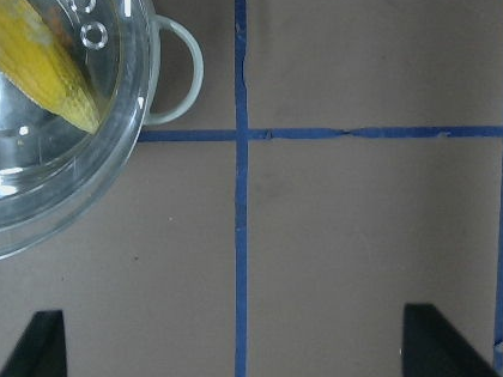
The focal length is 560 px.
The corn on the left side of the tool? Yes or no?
yes
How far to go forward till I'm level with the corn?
roughly 0.232 metres
